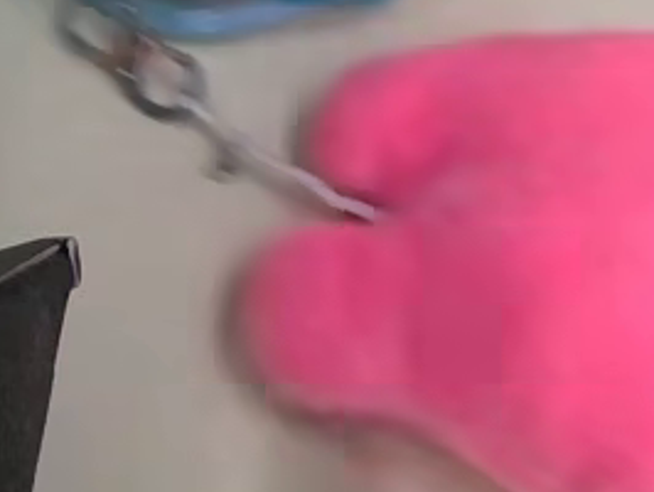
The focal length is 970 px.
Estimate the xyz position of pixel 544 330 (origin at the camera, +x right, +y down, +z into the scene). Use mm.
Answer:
(32, 13, 146)

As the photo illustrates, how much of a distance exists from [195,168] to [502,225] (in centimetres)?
6.3

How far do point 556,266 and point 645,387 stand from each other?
0.022 m

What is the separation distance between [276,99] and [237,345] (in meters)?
0.058

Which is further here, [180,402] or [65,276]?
[180,402]

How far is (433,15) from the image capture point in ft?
0.738

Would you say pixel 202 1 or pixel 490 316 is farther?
pixel 202 1

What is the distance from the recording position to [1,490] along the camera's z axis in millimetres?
82

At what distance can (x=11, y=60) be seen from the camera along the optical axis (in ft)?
0.619

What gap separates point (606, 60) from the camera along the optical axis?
0.549 feet

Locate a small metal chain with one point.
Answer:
(188,99)

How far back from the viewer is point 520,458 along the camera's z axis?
150 millimetres

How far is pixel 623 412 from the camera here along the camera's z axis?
141 mm

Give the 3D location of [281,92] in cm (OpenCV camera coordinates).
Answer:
(-0.9, -3.2, 20.0)

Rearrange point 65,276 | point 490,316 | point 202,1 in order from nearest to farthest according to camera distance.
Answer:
1. point 65,276
2. point 490,316
3. point 202,1

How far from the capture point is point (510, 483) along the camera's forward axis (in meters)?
0.154

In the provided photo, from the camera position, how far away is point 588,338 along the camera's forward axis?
0.143m

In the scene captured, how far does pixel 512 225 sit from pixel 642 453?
0.039 meters
